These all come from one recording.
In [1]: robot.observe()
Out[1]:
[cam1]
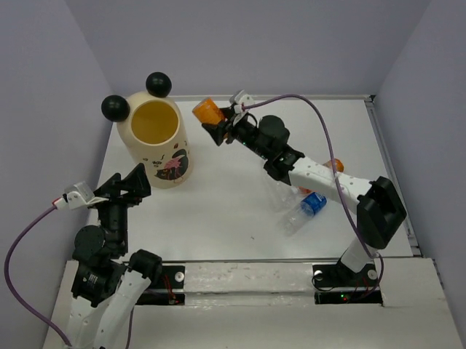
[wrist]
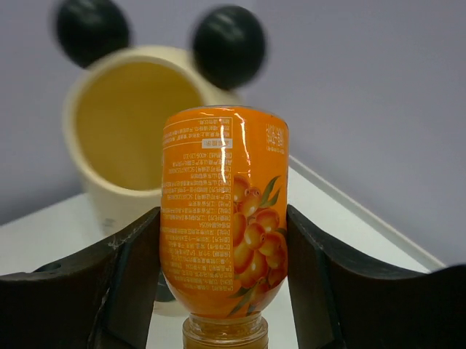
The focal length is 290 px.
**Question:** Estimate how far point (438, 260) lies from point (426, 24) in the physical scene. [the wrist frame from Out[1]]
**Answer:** approx. 15.4 inches

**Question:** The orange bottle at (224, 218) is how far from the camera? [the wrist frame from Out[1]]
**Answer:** approx. 4.5 inches

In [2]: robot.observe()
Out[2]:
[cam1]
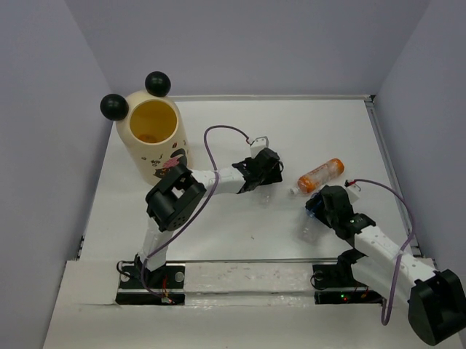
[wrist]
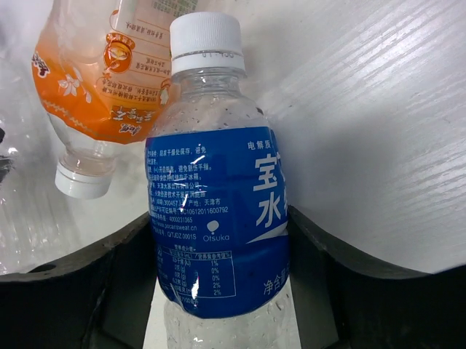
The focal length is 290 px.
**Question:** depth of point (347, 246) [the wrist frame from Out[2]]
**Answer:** approx. 3.7 inches

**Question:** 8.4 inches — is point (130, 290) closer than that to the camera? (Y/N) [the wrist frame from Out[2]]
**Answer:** Y

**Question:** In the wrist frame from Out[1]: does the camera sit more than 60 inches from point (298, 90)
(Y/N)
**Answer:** N

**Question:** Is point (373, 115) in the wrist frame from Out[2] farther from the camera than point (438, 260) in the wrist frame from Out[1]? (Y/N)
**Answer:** N

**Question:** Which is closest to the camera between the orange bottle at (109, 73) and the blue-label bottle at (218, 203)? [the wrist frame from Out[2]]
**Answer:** the blue-label bottle

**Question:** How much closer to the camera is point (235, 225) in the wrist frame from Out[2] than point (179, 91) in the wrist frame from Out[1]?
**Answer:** 7.0 inches

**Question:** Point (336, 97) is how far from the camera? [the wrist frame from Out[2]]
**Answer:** approx. 5.3 inches

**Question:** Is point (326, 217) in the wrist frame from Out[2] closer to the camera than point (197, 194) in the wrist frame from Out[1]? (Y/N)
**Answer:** N

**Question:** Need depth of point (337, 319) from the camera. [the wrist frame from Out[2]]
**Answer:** approx. 2.9 inches

